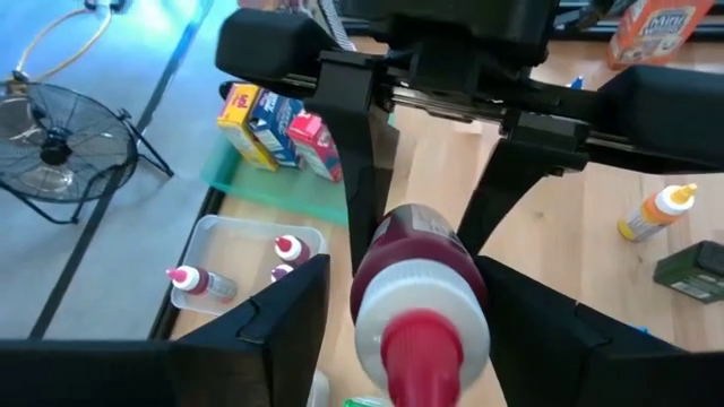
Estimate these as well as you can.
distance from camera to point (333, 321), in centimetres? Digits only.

48.1

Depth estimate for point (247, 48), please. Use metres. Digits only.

0.142

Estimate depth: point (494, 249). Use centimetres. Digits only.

47.8

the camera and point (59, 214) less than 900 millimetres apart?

no

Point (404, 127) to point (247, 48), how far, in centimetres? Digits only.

45.5

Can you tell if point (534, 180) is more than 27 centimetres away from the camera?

no

